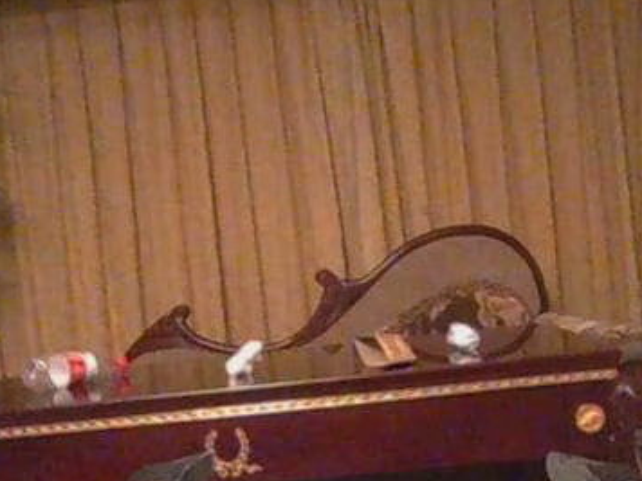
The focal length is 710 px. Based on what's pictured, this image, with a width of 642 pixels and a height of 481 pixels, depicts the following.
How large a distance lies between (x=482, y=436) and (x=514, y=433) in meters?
0.048

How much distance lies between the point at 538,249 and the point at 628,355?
4.797 feet

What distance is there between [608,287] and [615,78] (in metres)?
0.936

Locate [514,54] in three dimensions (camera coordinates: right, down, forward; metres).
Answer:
(0.869, -0.826, 3.200)

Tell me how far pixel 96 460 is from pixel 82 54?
2.634 meters

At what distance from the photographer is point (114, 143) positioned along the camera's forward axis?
10.737 feet

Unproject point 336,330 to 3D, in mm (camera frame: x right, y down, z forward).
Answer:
(59, 339, 2619)

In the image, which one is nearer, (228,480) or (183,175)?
(228,480)

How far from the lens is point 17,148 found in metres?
3.299

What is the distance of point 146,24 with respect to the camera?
3.293 m

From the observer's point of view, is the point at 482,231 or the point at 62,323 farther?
the point at 62,323

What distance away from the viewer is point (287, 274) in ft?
10.544

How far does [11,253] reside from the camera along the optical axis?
3.278 m

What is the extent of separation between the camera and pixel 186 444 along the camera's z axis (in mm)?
1047

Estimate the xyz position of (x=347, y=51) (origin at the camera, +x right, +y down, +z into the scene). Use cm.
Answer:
(12.1, -84.0, 323.2)

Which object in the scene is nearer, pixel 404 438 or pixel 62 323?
pixel 404 438

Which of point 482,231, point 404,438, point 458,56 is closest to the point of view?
point 404,438

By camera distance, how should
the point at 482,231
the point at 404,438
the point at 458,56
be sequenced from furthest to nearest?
1. the point at 458,56
2. the point at 482,231
3. the point at 404,438

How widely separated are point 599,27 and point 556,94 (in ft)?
1.159

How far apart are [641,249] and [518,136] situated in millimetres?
753

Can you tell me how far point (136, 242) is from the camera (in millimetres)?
3251

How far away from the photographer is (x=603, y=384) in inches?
39.33

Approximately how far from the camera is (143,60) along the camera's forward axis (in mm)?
3285
